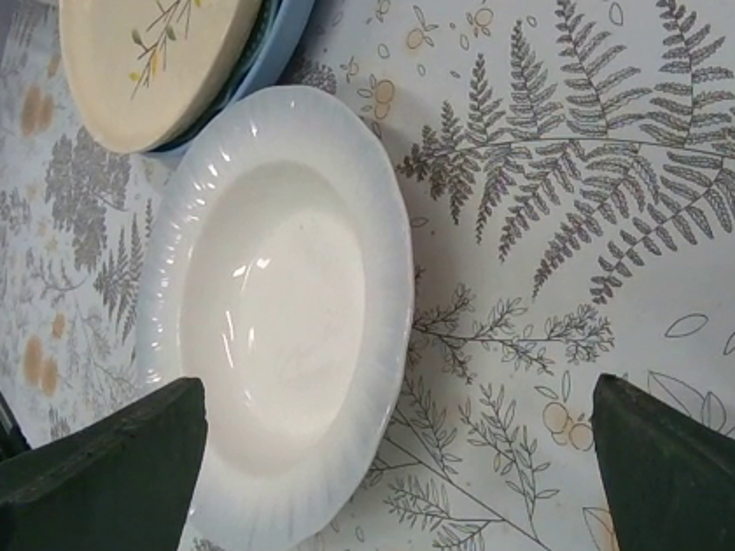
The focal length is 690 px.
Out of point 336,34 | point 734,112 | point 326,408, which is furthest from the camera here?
point 336,34

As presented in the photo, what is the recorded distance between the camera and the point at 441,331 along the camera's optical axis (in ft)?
0.813

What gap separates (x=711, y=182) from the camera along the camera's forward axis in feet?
0.603

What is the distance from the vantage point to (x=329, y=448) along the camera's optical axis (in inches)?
9.28

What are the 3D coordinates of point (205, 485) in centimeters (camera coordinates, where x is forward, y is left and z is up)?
(29.0, 6.8, -8.9)

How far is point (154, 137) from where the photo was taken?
33.9 cm

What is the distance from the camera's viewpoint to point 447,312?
0.812 feet

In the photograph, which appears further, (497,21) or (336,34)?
(336,34)

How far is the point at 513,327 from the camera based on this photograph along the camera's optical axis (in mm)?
226

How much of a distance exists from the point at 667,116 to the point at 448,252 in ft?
0.287

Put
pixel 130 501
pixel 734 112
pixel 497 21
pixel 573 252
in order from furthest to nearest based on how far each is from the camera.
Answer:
1. pixel 497 21
2. pixel 573 252
3. pixel 734 112
4. pixel 130 501

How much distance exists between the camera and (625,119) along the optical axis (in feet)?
0.672

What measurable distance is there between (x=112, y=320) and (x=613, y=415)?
0.380 metres

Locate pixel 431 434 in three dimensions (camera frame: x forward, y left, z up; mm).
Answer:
(246, -23, -58)

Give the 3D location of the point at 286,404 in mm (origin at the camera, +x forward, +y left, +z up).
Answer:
(302, 35, -57)

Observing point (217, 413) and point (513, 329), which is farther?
point (217, 413)

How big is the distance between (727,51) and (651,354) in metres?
0.086

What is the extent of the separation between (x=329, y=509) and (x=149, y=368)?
148 mm

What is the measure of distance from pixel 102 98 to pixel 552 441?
0.311 m

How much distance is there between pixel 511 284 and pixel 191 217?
6.34 inches

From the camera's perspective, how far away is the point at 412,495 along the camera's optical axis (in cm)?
24.9

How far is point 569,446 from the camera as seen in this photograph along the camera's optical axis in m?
0.206

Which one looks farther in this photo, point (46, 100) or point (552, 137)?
point (46, 100)
